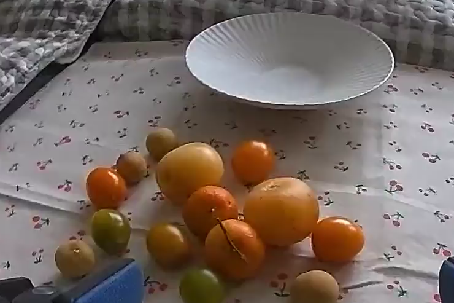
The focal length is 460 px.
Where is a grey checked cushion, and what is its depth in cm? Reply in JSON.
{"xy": [449, 27], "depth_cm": 52.3}
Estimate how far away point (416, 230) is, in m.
0.328
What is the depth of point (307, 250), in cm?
31.1
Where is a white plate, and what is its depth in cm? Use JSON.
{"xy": [279, 60], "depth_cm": 50.8}
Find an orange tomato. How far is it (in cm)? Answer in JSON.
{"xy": [337, 238], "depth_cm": 29.2}
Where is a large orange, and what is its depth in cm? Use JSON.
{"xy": [279, 208], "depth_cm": 29.4}
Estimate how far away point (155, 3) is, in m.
0.548
